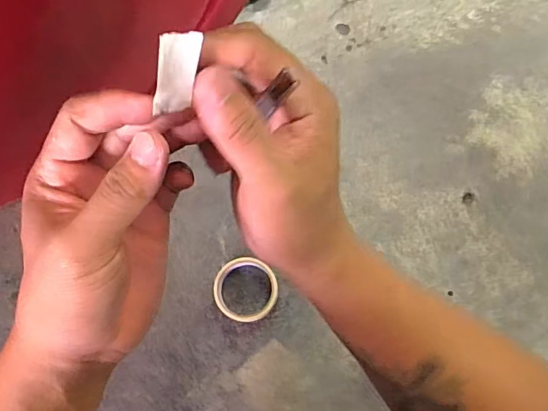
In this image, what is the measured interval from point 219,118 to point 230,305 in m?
0.54

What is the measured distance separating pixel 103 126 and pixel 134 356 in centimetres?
53.1

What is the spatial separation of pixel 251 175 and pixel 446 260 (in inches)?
23.21

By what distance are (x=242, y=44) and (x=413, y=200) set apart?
22.75 inches

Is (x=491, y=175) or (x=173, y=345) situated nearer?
(x=173, y=345)

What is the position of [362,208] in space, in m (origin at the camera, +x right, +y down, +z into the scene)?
(0.135, 0.006, 0.761)

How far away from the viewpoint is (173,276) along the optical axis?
717 millimetres

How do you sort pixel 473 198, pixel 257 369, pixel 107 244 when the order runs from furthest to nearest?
pixel 473 198 → pixel 257 369 → pixel 107 244

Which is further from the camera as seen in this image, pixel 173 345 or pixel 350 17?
pixel 350 17

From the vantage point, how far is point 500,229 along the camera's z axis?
75.4 centimetres

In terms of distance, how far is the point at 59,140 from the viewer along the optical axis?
9.37 inches

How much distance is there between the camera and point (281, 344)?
71.6 centimetres

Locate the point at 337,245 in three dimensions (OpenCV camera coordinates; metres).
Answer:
(0.035, 0.023, 0.275)

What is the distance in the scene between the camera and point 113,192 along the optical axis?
0.696ft

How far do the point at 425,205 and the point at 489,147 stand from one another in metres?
0.14

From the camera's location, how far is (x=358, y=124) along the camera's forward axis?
793 mm

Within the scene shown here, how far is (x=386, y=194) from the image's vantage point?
0.77 meters

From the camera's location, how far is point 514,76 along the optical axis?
826mm

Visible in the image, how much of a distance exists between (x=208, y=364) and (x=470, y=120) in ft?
1.83

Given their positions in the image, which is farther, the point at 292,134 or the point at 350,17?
the point at 350,17

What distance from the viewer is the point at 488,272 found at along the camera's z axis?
29.26 inches

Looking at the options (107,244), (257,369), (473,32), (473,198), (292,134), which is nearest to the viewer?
(107,244)

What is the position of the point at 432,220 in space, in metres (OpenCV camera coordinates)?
(0.238, 0.024, 0.756)
